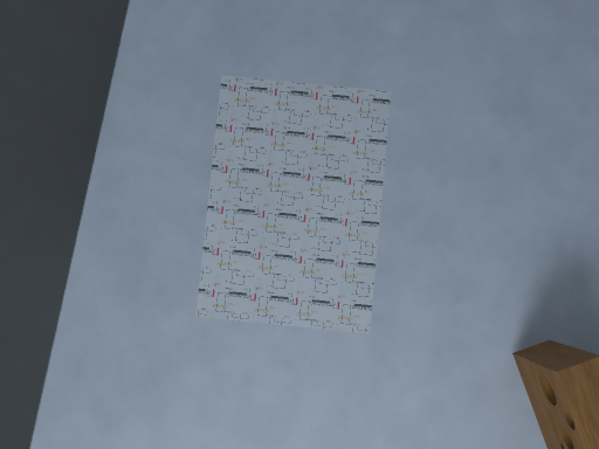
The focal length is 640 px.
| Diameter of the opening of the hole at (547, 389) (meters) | 0.035 |
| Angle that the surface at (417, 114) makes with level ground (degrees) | 0 |
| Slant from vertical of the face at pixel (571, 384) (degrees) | 90 |
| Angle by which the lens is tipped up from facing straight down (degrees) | 3 |
